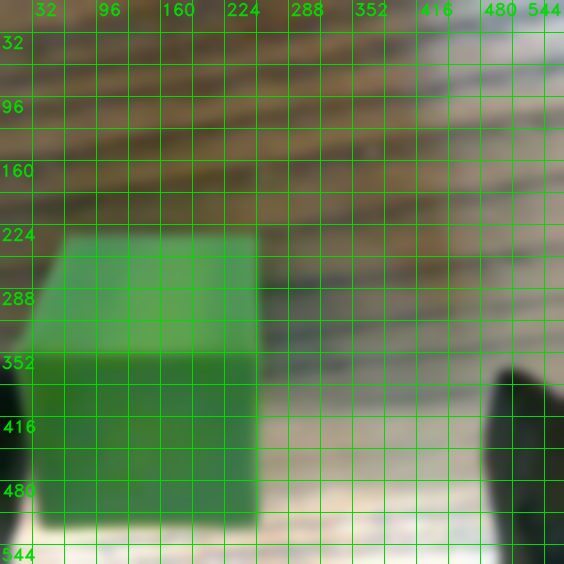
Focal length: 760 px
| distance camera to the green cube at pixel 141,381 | 78 millimeters |
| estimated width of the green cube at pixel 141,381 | 25 millimeters |
